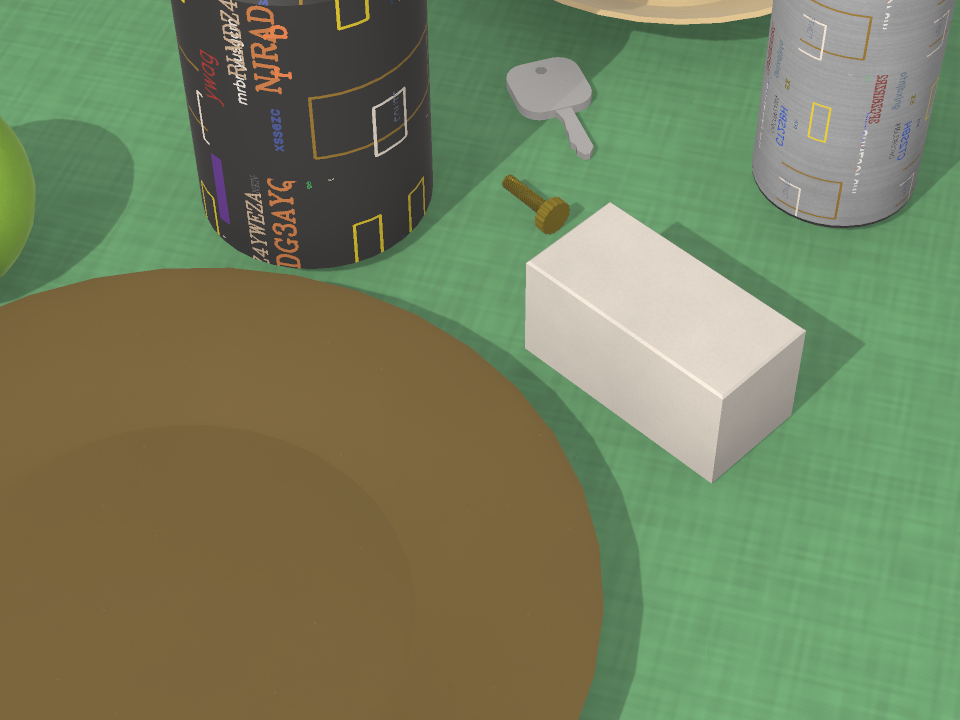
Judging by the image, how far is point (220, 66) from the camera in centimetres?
54.8

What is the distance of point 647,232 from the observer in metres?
0.564

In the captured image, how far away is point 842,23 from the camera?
0.555 metres

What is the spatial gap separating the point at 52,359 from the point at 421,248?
122mm

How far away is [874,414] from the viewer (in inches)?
22.30

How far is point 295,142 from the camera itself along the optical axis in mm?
561

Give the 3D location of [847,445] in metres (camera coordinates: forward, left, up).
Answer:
(0.559, -0.106, -0.025)

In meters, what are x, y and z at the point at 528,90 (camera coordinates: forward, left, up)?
(0.659, -0.017, 0.092)

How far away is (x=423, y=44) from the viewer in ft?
1.871

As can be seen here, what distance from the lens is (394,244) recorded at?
0.606m

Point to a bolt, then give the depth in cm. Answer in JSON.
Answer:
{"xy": [544, 209], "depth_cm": 61.0}

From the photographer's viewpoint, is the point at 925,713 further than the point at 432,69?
No

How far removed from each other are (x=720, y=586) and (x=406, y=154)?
0.535ft

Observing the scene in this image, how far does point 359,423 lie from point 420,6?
4.79 inches

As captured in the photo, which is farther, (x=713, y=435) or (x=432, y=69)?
(x=432, y=69)

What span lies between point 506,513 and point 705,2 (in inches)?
9.71

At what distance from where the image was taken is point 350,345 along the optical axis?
56.6 cm

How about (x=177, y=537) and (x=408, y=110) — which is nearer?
(x=177, y=537)
